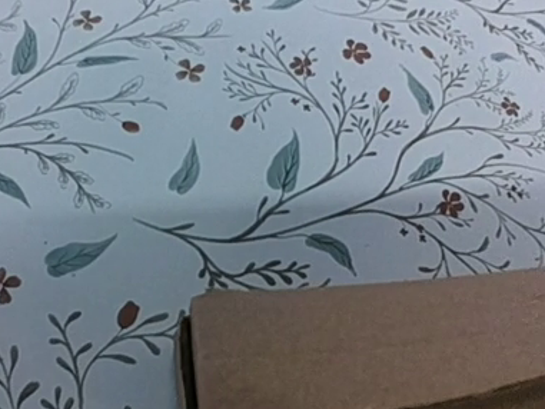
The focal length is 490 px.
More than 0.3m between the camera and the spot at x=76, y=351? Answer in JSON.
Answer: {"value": false}
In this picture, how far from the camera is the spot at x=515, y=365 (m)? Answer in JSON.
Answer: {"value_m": 0.082}
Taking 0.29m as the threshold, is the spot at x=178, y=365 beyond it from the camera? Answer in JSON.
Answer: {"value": false}
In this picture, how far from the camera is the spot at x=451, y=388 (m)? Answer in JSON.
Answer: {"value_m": 0.076}
